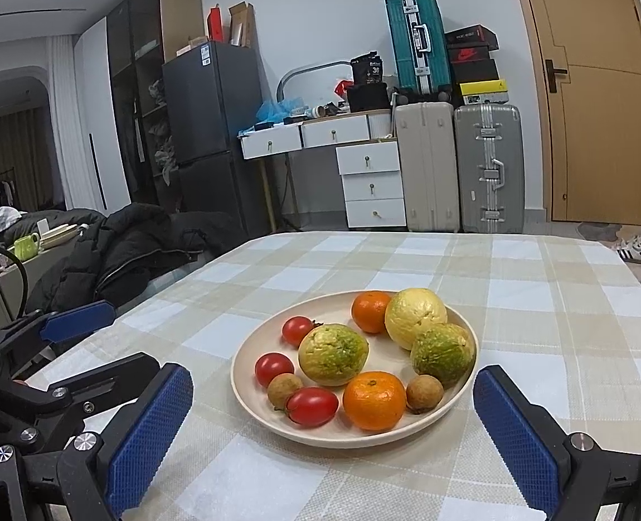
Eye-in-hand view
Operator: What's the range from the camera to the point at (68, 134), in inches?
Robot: About 114.4 inches.
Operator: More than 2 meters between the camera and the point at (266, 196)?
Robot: Yes
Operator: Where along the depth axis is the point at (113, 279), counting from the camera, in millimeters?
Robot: Estimated at 723 millimeters.
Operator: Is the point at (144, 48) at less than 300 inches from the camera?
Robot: Yes
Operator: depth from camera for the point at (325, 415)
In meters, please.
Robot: Somewhere near 0.220 meters.
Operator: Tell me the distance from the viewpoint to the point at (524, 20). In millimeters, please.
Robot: 2073 millimeters or so.
